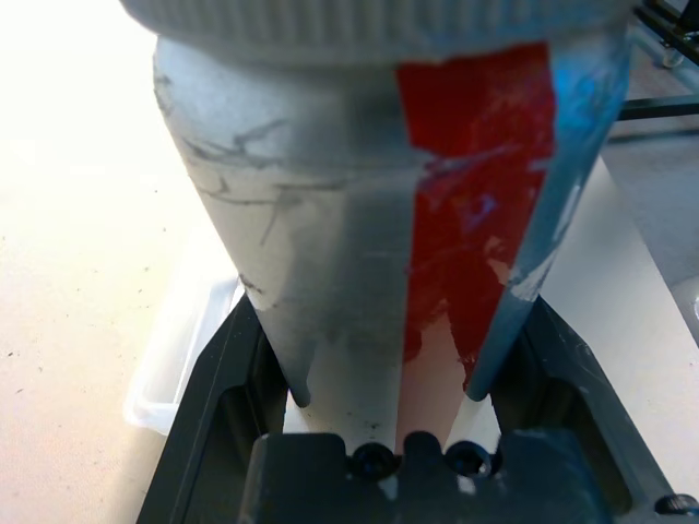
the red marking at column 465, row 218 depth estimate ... 0.055m.
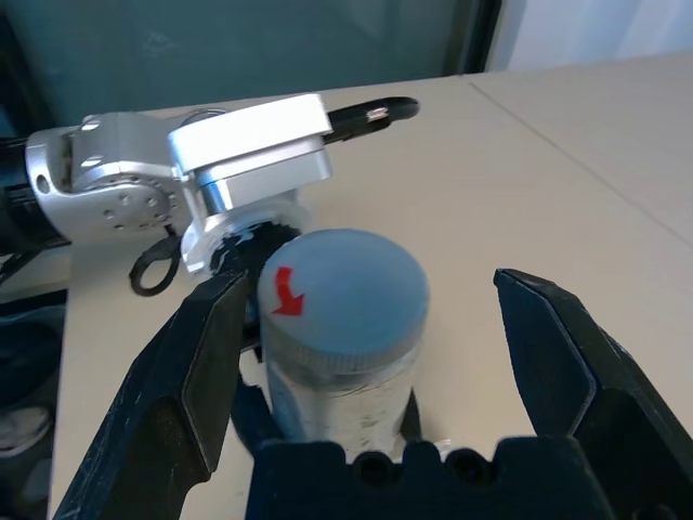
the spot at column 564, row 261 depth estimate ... 0.423m.
